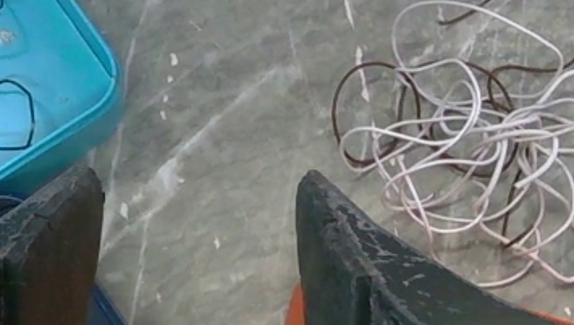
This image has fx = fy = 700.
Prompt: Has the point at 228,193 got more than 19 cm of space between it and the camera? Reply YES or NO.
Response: YES

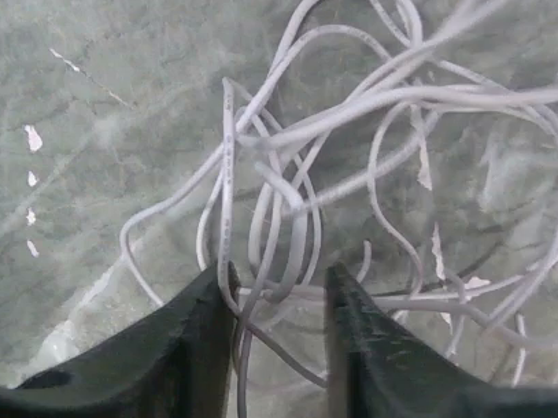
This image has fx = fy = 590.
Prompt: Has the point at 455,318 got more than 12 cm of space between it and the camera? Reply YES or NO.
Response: YES

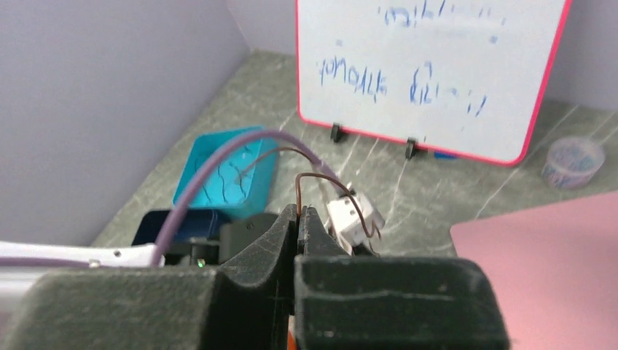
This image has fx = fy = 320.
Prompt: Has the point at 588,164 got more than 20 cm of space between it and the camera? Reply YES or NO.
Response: YES

